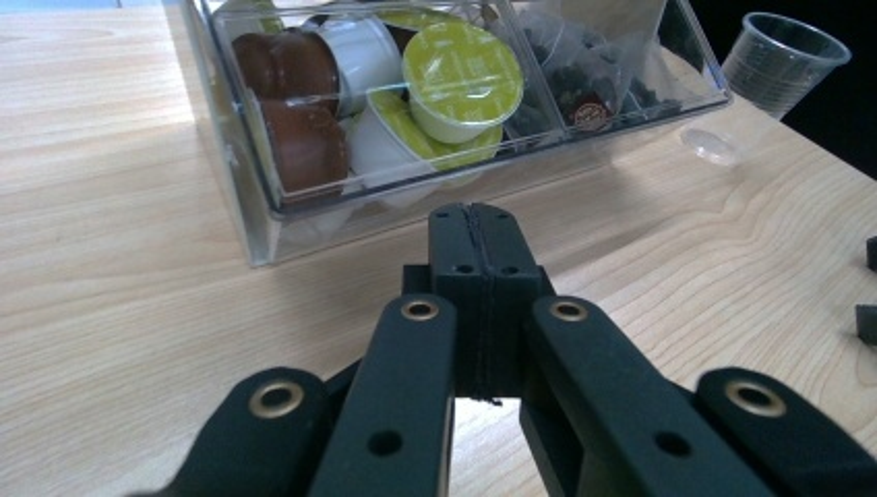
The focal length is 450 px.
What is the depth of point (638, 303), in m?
0.250
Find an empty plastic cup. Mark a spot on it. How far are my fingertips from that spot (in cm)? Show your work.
Where the fingertips would meet: at (458, 229), depth ≈ 10.8 cm
Empty plastic cup: at (782, 59), depth ≈ 29.0 cm
Forward = object depth - fingertip depth = 29.0 - 10.8 = 18.2 cm
Right of the fingertips ≈ 22.0 cm
Down from the fingertips ≈ -11.9 cm
Distance = √(forward² + right² + down²) = √(18.2² + 22.0² + (-11.9)²) = 30.9 cm
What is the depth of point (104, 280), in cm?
20.3
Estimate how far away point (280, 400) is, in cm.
6.3
